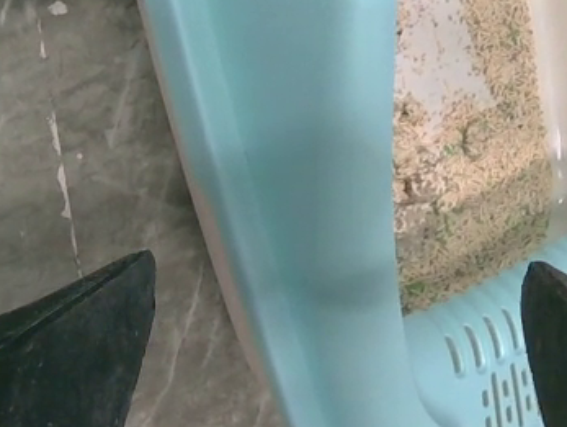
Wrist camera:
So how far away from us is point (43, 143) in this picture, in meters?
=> 0.276 m, roughly.
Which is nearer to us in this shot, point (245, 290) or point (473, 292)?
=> Point (245, 290), it seems.
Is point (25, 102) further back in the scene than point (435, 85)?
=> nope
